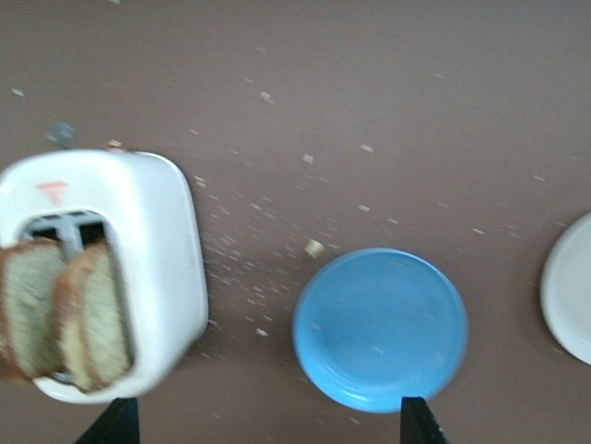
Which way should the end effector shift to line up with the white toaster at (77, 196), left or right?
Left, judging by the image.

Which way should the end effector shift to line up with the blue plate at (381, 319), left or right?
Right, judging by the image.

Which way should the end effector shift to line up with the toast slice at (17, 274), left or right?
Left, judging by the image.

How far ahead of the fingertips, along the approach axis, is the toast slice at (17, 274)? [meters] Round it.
Around 0.16 m forward.

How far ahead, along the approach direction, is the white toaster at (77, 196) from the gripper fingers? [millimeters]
Estimated 209 mm.

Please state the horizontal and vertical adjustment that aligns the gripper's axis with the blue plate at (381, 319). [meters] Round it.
Move the gripper 0.11 m right and 0.07 m down.

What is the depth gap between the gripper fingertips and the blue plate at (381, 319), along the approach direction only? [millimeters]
The blue plate at (381, 319) is 365 mm ahead.

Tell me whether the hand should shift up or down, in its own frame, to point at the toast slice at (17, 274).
It's up in the gripper's frame.

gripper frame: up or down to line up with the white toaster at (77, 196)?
You'd move up.

